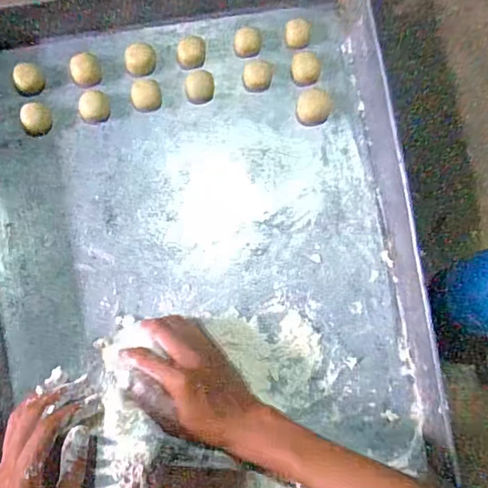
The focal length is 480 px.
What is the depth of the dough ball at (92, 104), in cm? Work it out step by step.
Edge pixels: (94, 89), (94, 124)
Real size ≈ 3.5 cm
Size in pixels = 124 − 89 = 35 px
Distance = focal length × real size / size in pixels = 480 × 3.5 / 35 = 48.0 cm
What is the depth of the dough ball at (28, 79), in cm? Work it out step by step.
Edge pixels: (12, 79), (45, 79)
Real size ≈ 3.3 cm
Size in pixels = 45 − 12 = 33 px
Distance = focal length × real size / size in pixels = 480 × 3.3 / 33 = 48.0 cm
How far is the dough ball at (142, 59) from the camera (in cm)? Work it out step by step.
Edge pixels: (140, 42), (140, 77)
Real size ≈ 3.5 cm
Size in pixels = 77 − 42 = 35 px
Distance = focal length × real size / size in pixels = 480 × 3.5 / 35 = 48.0 cm
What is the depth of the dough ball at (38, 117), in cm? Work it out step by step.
Edge pixels: (36, 101), (36, 136)
Real size ≈ 3.4 cm
Size in pixels = 136 − 101 = 35 px
Distance = focal length × real size / size in pixels = 480 × 3.4 / 35 = 46.6 cm
